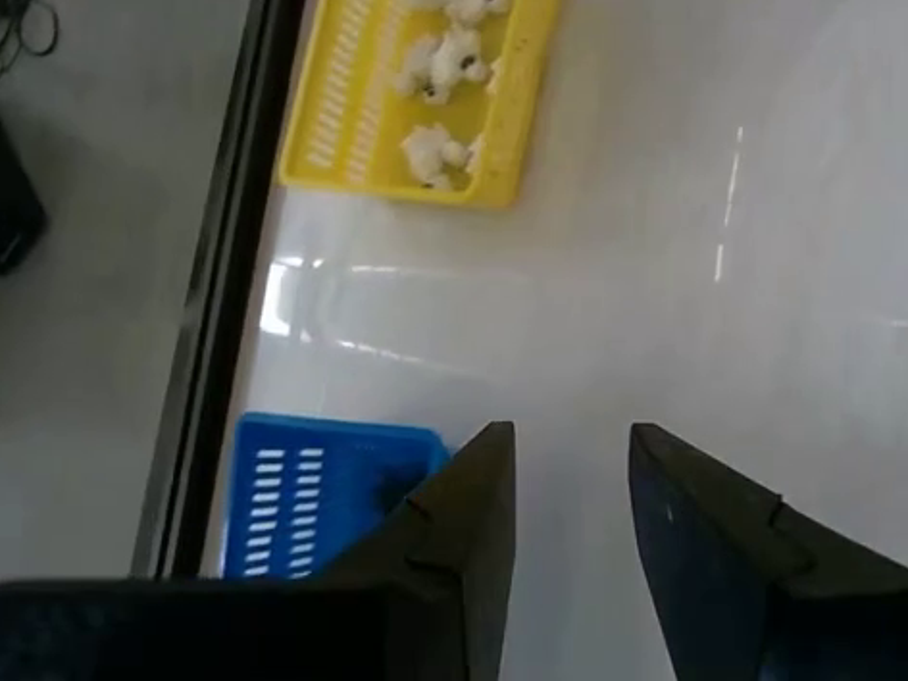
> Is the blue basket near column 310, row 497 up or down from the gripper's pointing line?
down
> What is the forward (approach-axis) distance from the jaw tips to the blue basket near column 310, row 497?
approx. 7.2 inches
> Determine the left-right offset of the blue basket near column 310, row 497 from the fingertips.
left: 4.7 inches
